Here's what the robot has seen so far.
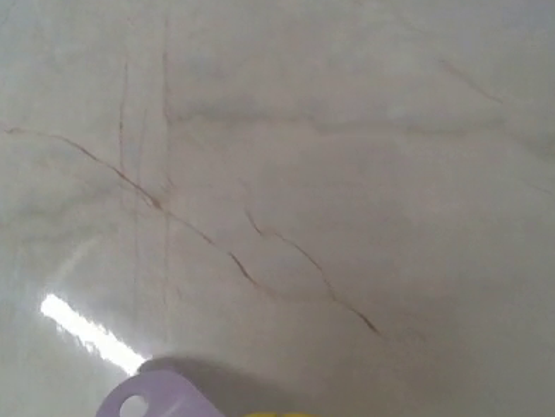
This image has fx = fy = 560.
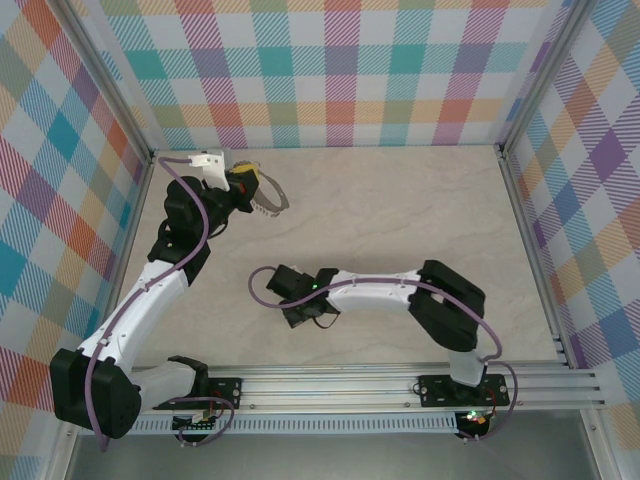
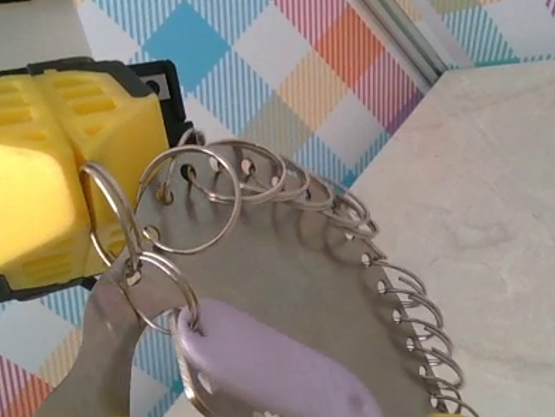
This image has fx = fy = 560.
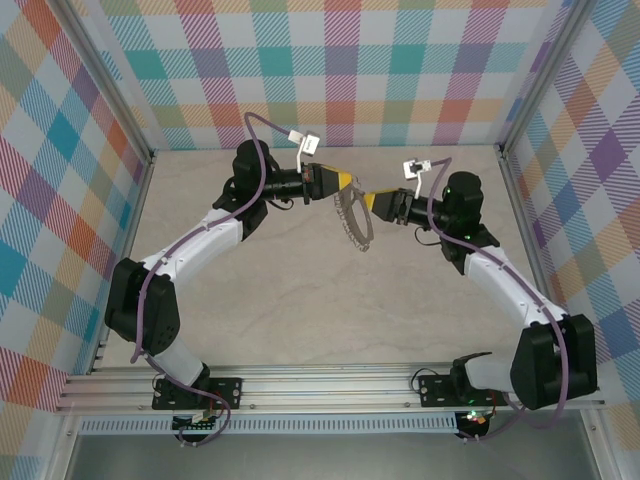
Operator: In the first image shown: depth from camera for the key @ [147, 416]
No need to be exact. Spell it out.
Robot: Eleven centimetres.
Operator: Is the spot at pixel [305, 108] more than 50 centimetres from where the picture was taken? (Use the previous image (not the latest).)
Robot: Yes.
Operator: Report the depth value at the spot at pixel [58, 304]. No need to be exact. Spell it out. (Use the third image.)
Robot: Seventy-five centimetres.
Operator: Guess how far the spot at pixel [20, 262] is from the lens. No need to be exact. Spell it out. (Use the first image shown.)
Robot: Twelve centimetres.
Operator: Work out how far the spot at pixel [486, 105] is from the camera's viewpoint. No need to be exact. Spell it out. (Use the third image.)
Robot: Sixty-nine centimetres.
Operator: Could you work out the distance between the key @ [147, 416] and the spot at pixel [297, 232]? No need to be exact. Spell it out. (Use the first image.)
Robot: Five centimetres.
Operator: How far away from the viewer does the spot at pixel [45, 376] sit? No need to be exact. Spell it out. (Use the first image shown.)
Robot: Twelve centimetres.
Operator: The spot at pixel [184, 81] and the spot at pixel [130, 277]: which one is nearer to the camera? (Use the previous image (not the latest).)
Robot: The spot at pixel [130, 277].
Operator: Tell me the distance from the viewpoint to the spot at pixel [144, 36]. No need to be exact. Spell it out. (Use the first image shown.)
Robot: Eleven centimetres.
